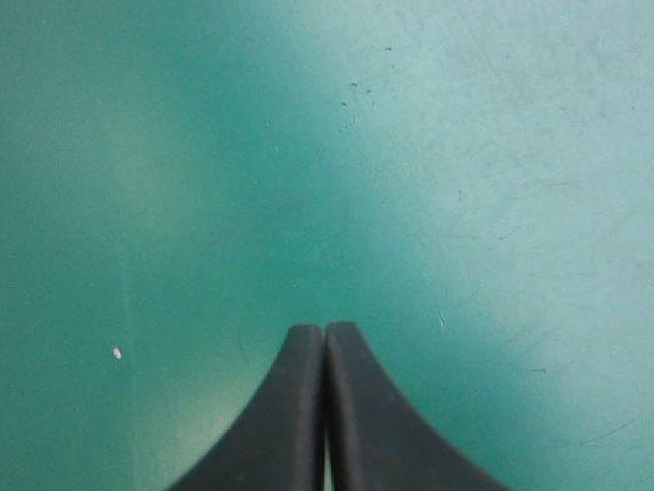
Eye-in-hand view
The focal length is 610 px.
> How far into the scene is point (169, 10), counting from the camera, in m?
It's roughly 0.391 metres from the lens.
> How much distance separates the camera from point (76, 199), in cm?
Looks like 38.6 centimetres.
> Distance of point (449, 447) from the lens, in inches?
Roughly 3.1 inches.
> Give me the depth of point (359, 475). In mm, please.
The camera is 71 millimetres from point (359, 475).
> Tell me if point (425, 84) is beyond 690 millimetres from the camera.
no
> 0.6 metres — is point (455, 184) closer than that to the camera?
yes
